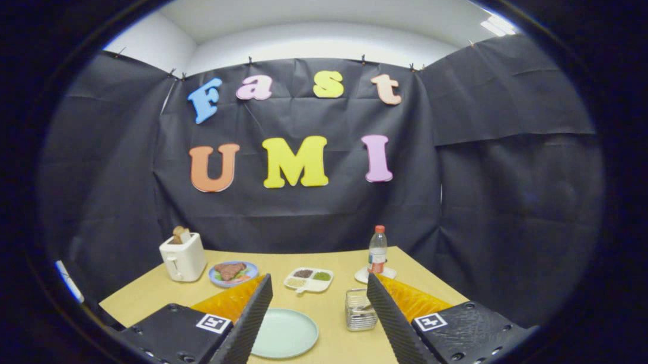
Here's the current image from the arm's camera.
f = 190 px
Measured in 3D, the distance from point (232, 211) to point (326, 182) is 21.6 in.
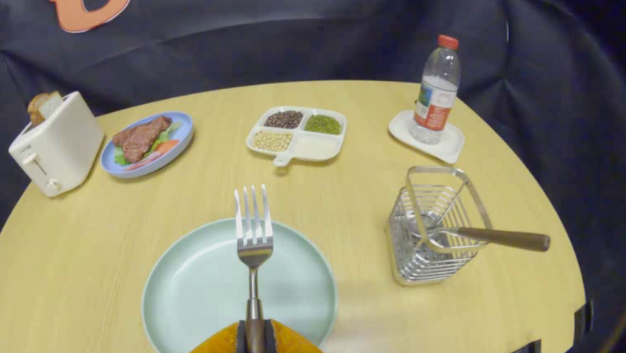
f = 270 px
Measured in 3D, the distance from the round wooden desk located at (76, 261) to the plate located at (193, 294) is 8.5 in.
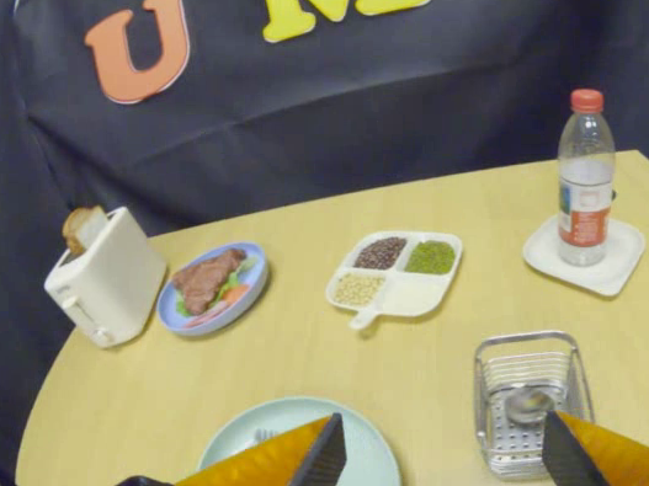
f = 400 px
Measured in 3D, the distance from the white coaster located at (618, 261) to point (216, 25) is 34.5 in.
